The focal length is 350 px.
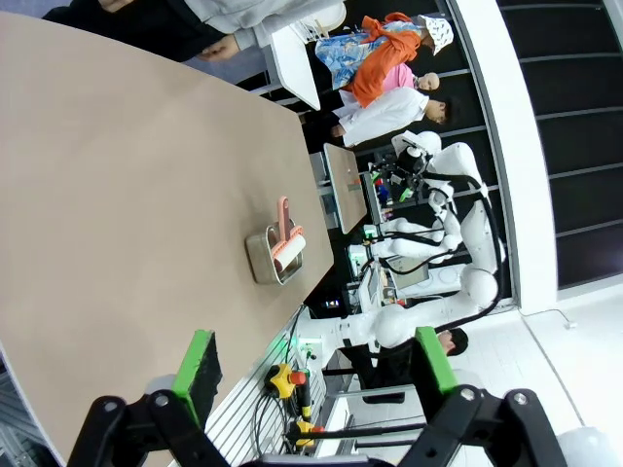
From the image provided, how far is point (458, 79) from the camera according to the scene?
163.05 inches

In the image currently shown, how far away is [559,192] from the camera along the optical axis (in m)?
3.920

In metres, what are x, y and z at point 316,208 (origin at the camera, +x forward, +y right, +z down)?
(1.268, 0.025, -0.109)

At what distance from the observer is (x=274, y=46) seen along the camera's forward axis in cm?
120.0

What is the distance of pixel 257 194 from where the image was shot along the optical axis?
2.691ft

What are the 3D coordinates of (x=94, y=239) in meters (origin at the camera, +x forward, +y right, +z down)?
(0.366, -0.255, 0.001)

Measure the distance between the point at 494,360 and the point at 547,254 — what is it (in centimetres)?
171.2

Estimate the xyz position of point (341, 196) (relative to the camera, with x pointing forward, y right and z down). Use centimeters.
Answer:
(236.8, 21.1, -29.0)

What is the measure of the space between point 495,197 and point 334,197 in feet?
10.535

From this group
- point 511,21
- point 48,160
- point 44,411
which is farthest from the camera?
point 511,21

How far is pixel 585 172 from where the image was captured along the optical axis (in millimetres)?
3724

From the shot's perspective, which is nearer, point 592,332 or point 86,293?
point 86,293

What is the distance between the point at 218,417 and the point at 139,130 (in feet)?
2.034

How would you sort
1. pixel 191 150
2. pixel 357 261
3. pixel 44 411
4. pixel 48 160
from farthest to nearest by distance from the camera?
pixel 357 261
pixel 191 150
pixel 48 160
pixel 44 411

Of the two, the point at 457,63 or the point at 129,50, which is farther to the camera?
the point at 457,63

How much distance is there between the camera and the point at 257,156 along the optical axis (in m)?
0.862

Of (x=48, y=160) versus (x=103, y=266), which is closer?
(x=48, y=160)

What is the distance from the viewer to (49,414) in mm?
251

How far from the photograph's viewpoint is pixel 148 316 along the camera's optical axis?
0.427 metres

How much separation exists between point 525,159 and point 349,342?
411.9cm

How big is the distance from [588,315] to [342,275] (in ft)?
12.272

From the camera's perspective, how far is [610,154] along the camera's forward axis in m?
3.530

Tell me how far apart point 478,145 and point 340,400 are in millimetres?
4088
